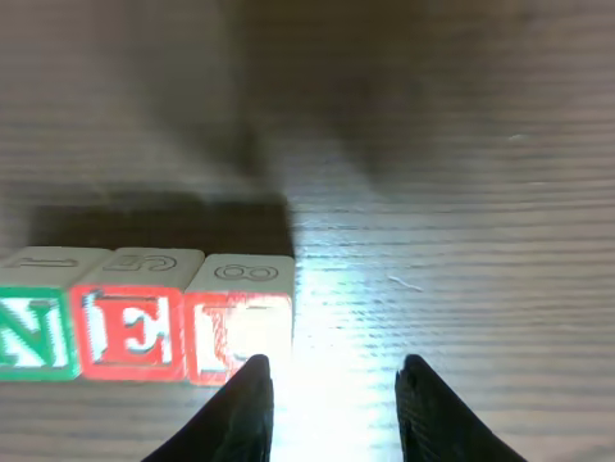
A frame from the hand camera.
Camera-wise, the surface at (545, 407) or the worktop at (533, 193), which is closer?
the worktop at (533, 193)
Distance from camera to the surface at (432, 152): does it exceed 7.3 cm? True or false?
true
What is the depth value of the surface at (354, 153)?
12.9 cm
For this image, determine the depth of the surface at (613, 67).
12.0 cm
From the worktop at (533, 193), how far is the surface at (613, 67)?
4.3 cm
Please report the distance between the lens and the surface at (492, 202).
13.4 cm
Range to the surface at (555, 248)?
13.9 cm
